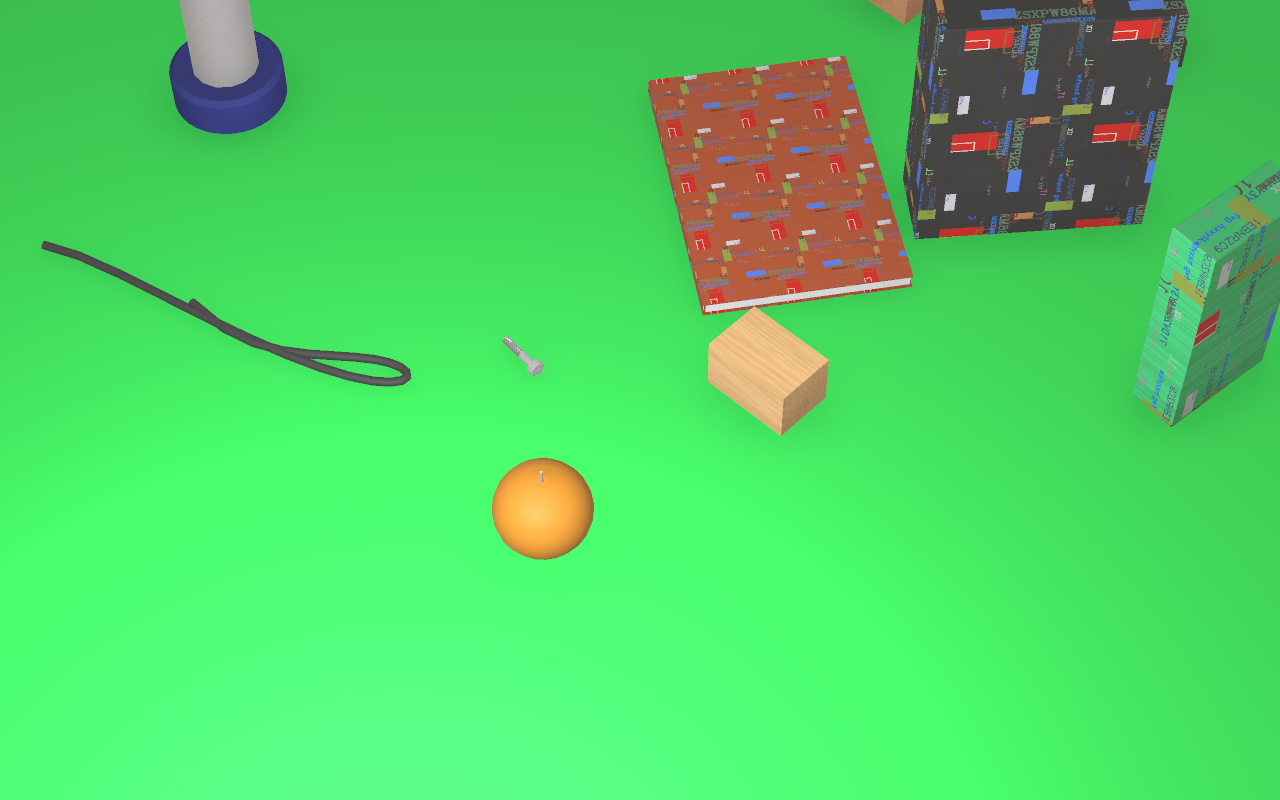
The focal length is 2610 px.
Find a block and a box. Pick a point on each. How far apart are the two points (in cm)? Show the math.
Block: at (767, 370), depth ≈ 175.1 cm
Box: at (1214, 298), depth ≈ 167.3 cm
Difference in the image plane ≈ 28.6 cm
Depth difference = 175.1 - 167.3 = 7.8 cm
Distance = √(difference in the image plane² + depth difference²) = √(28.6² + 7.8²) = 29.6 cm
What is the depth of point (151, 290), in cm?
184.1
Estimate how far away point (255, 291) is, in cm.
184.7
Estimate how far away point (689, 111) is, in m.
1.936
